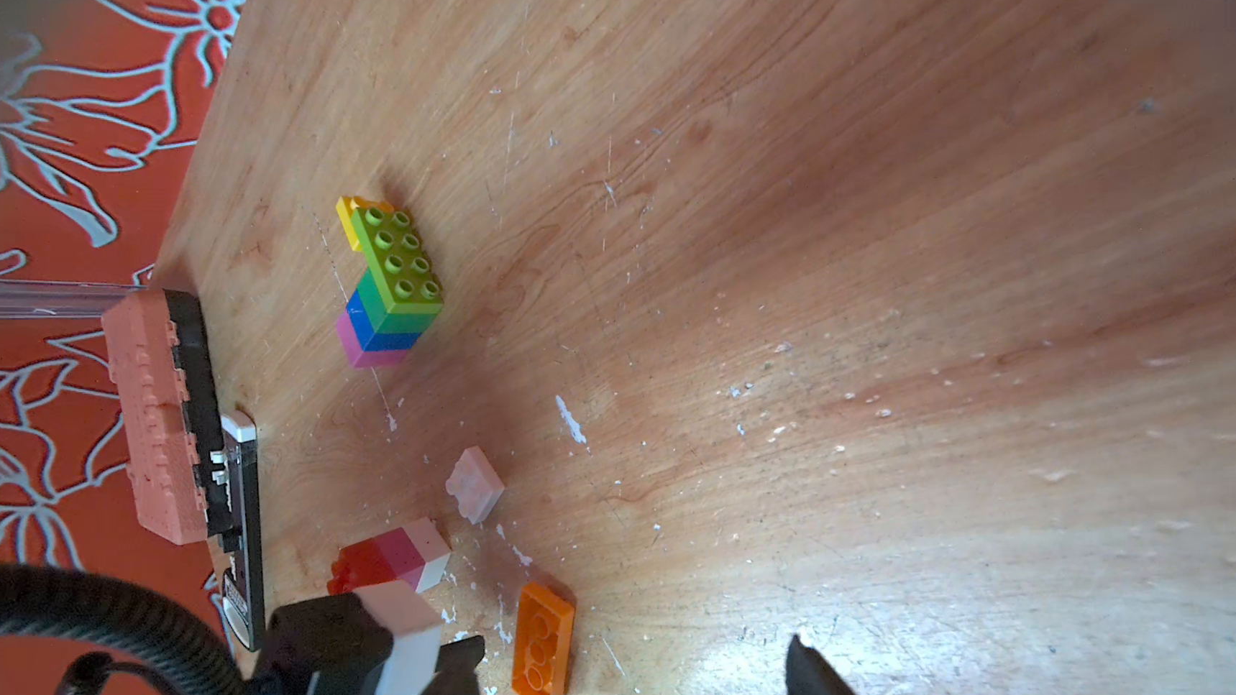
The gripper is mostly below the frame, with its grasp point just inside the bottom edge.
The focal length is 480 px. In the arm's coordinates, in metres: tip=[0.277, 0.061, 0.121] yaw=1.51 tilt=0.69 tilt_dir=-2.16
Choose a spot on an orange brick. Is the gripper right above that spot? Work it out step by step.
Orange brick: at (543, 650)
Where the gripper would land: (804, 511)
Gap right in the picture ≈ -0.131 m
Gap up in the picture ≈ -0.098 m
Picture right, in the arm's axes = (cos(yaw), sin(yaw)) = (cos(1.51), sin(1.51)) = (0.061, 0.998)
Picture up, in the arm's axes = (-sin(yaw), cos(yaw)) = (-0.998, 0.061)
Move = gap right × picture right + gap up × picture up = -0.131 × (0.061, 0.998) + (-0.098) × (-0.998, 0.061) = (0.090, -0.137) m
New position = tip + move = (0.277, 0.061) + (0.090, -0.137) = (0.367, -0.076) m
Distance to move = √(0.090² + (-0.137)²) = 0.164 m
Lined up (within 0.02 m)? 0.164 ≥ 0.02, so no
